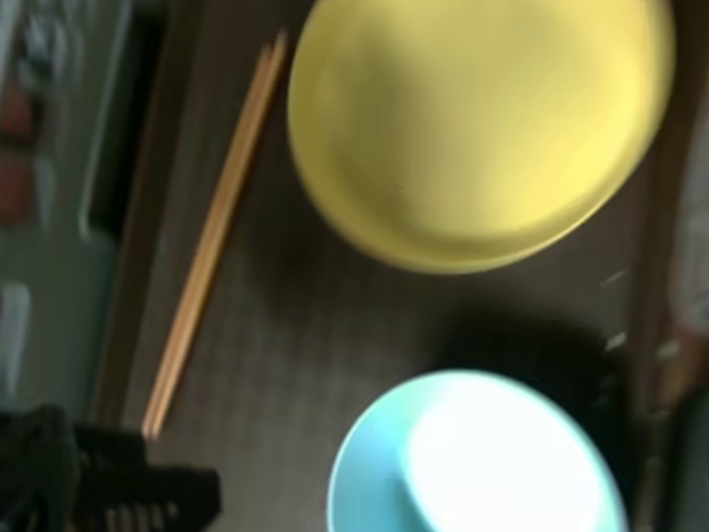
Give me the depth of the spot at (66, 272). 0.385 m
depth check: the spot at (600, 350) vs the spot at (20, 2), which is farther the spot at (20, 2)
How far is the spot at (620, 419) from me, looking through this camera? 0.275 m
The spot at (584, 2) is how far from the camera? 0.293 m
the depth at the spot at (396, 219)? 0.329 m
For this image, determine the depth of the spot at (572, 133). 0.292 m
